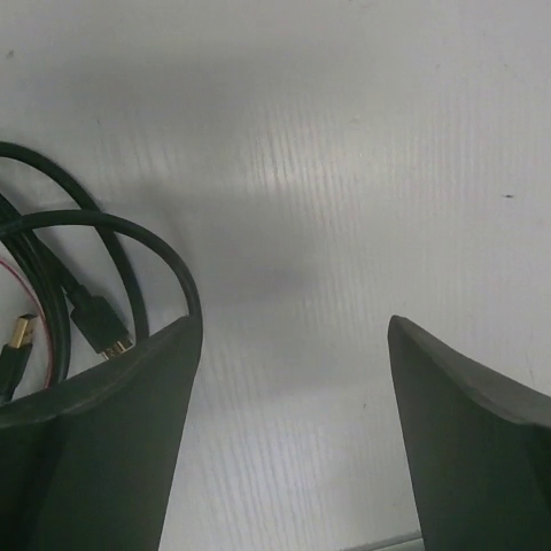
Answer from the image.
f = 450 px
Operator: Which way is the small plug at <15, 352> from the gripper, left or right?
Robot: Easy: left.
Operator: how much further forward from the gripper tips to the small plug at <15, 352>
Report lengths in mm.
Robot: 10 mm forward.
